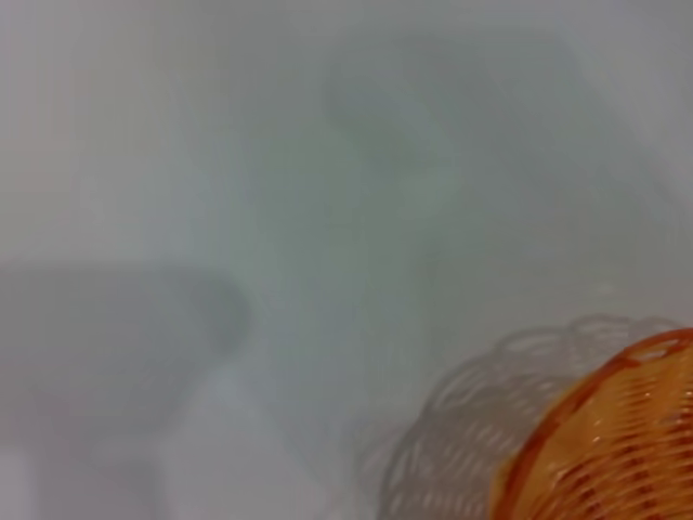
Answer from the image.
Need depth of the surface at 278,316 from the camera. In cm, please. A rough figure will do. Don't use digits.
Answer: twenty-two centimetres
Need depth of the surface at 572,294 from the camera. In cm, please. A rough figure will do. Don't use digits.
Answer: twenty-five centimetres
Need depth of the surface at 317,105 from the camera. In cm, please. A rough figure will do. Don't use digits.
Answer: twenty-four centimetres
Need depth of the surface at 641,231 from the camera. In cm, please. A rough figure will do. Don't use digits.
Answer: twenty-seven centimetres
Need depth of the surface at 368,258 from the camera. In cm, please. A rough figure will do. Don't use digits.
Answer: twenty-three centimetres
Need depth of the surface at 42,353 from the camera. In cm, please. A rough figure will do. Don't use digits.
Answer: nineteen centimetres
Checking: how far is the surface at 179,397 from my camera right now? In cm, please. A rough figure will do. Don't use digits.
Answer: twenty centimetres
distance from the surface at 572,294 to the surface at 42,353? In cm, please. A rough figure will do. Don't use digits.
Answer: nineteen centimetres
